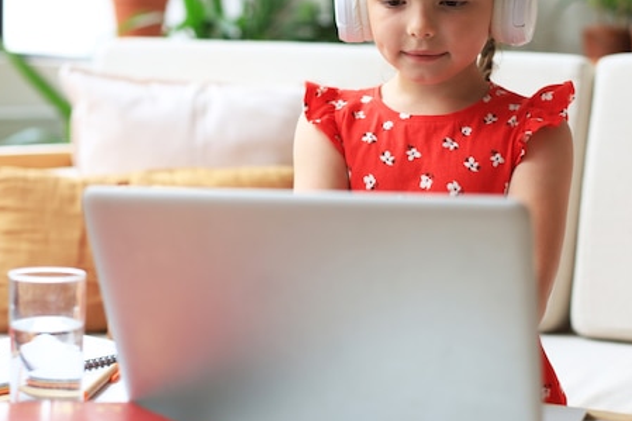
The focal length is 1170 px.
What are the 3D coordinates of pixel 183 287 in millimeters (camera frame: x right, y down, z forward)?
(-100, 59, 886)

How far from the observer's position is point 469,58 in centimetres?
130

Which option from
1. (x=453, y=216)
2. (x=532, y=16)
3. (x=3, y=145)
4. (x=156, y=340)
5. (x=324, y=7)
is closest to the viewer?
(x=453, y=216)

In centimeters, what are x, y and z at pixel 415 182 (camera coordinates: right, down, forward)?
(12, -3, 137)

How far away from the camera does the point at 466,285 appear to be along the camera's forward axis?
804mm

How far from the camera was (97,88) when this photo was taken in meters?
2.40

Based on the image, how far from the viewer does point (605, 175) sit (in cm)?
207

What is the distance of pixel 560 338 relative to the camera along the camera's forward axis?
83.3 inches

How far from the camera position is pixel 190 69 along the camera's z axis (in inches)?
102

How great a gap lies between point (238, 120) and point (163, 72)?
1.27ft

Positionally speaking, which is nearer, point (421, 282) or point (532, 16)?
point (421, 282)

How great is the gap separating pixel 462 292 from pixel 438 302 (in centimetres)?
2

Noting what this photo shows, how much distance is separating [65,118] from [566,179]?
1.80 meters

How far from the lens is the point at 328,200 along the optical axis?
814 mm

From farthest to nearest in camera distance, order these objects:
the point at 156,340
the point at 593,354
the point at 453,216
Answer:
the point at 593,354
the point at 156,340
the point at 453,216

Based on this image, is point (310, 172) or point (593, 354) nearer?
point (310, 172)

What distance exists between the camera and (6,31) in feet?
11.3

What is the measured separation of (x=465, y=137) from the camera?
1356 millimetres

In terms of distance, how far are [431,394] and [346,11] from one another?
1.96 ft

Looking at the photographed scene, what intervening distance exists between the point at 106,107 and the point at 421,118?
3.70ft

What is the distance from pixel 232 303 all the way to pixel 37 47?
9.41 ft

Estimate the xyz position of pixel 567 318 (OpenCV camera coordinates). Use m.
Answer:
(0.47, 0.20, 2.20)

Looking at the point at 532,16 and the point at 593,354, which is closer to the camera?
the point at 532,16
